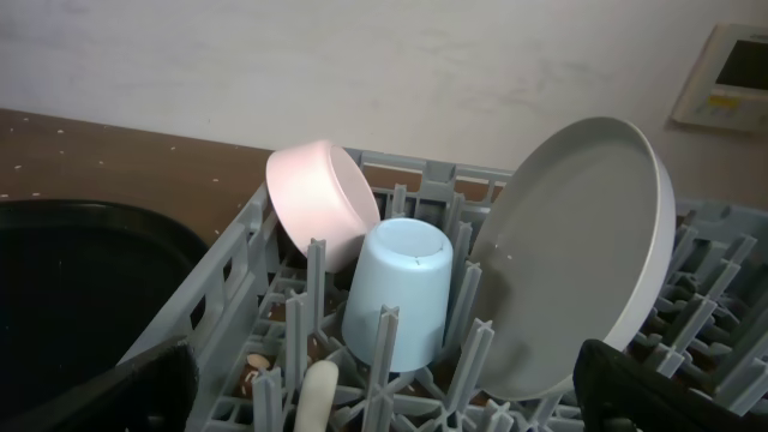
Within 5 centimetres, is the end effector aimed at the upside-down cup? nope
What is the separation between the fingertips and the upright plate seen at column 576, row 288? Report lengths in centimeters. roughly 16.9 centimetres
Where is the fork handle left-right relative to the gripper fingers, and how far? Report lengths in centimeters. 3.7 centimetres to the left
Exercise: find the lateral displacement from the fingertips to the bowl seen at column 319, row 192. Report lengths in centimeters. 4.6 centimetres to the left
